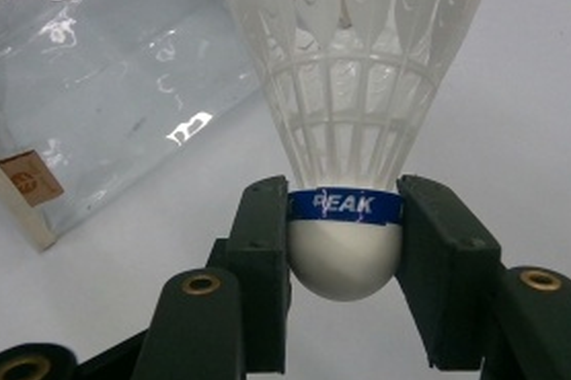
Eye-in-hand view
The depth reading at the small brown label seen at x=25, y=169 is 216 mm.
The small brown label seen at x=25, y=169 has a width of 18 mm.
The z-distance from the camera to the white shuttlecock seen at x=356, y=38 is 92 mm.
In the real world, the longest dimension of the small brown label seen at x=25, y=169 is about 27 mm.
